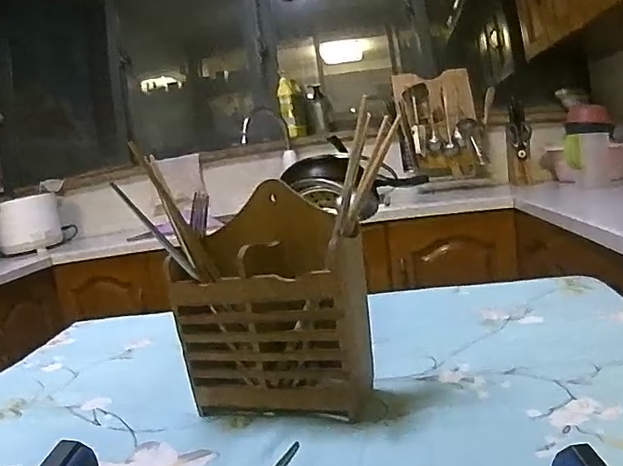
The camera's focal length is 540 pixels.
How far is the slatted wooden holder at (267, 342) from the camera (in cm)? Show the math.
Actual span ≈ 17.8 cm
Edges: (257, 188), (278, 411)
Span in pixels = √((278 - 257)² + (411 - 188)²) = 224 px
Distance from the camera = focal length × actual span / span in pixels = 540 × 17.8 / 224 = 42.9 cm
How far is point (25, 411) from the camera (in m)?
0.46
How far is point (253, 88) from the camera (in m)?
1.94
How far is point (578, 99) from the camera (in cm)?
169.2
